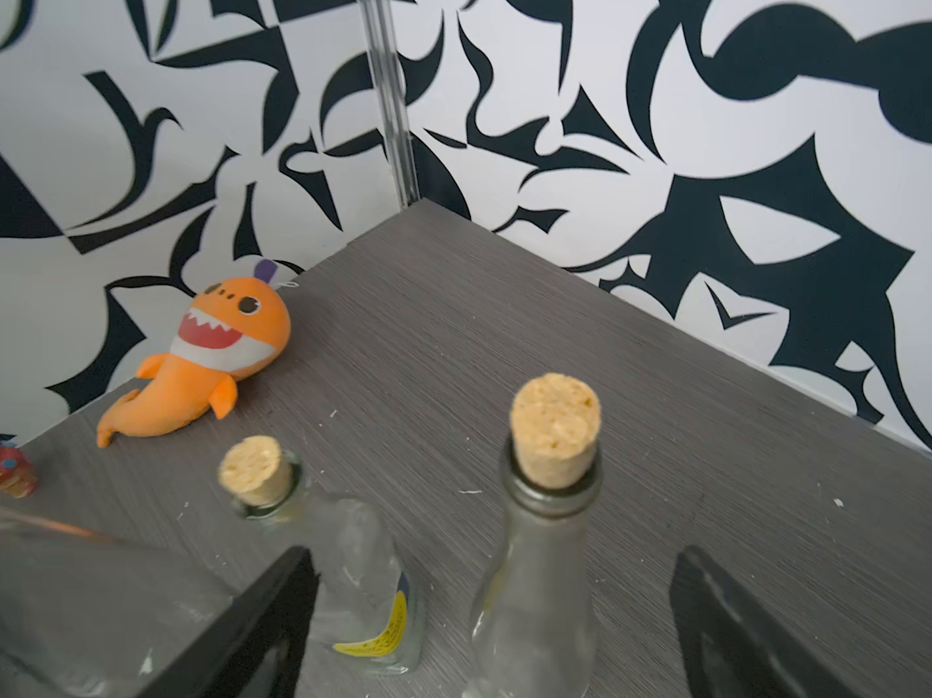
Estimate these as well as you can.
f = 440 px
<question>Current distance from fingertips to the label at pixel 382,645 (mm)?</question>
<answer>232 mm.</answer>
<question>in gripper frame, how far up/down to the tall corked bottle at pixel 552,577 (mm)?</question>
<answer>Down 34 mm.</answer>
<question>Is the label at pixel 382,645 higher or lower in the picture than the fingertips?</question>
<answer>Lower.</answer>
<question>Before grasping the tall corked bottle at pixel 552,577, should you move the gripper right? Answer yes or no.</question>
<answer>Yes.</answer>
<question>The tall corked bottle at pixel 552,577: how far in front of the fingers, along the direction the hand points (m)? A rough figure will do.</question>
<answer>0.02 m.</answer>
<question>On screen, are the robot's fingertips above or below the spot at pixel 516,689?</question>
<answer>Above.</answer>
